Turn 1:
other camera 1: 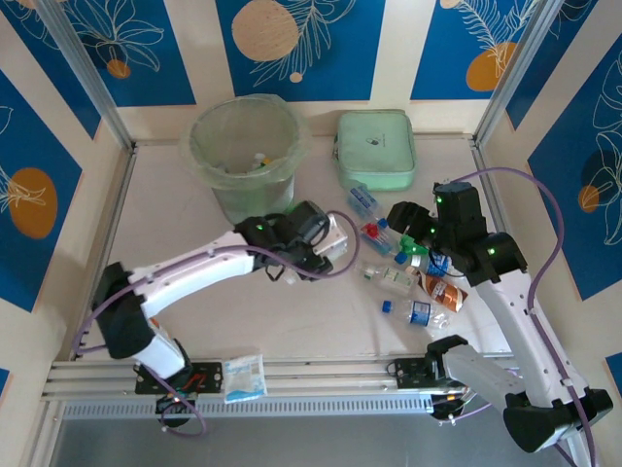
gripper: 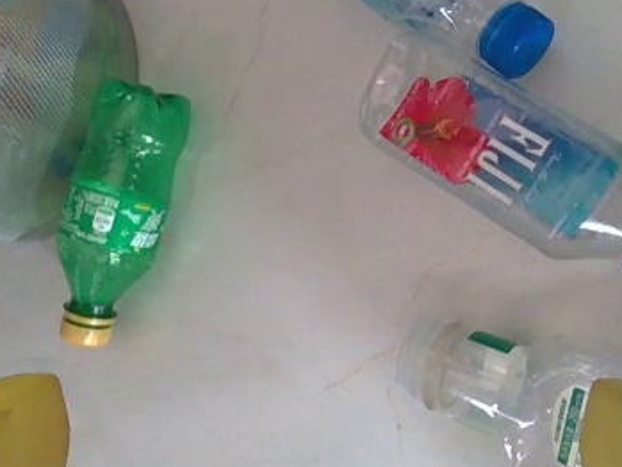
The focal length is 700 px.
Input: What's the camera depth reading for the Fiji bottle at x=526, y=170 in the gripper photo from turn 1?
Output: 28.3 cm.
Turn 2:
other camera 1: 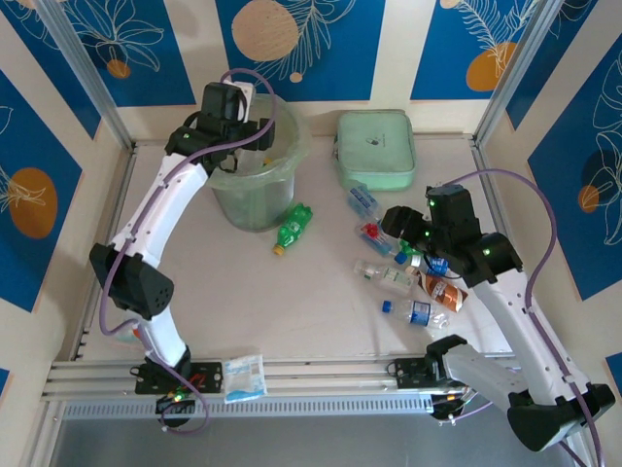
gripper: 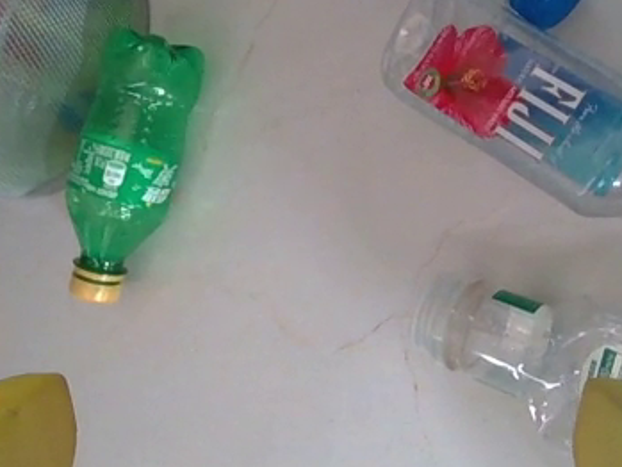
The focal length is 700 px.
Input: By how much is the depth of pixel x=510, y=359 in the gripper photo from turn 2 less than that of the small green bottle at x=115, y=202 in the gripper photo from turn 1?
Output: 12.0 cm.
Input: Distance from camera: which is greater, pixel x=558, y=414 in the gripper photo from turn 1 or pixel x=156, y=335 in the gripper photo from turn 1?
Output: Pixel x=156, y=335 in the gripper photo from turn 1.
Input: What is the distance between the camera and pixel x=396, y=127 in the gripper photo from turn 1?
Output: 31.8 cm.
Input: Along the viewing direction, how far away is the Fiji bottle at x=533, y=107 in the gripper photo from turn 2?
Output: 27.3 cm.
